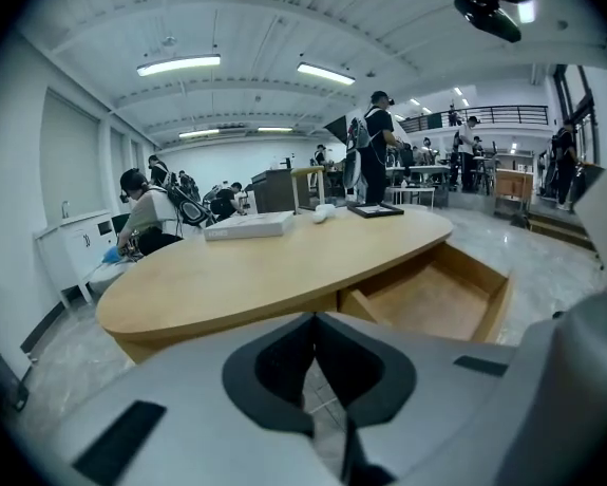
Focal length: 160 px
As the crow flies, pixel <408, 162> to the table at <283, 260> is 418.4 cm.
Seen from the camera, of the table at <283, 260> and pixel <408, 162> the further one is pixel <408, 162>.
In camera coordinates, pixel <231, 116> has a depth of 355.4 cm.
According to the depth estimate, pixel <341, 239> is 35.2 cm from the camera.
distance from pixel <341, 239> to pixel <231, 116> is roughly 523.0 cm
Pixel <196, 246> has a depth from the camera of 43.0 cm.
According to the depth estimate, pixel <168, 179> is 232.1 cm from the camera.
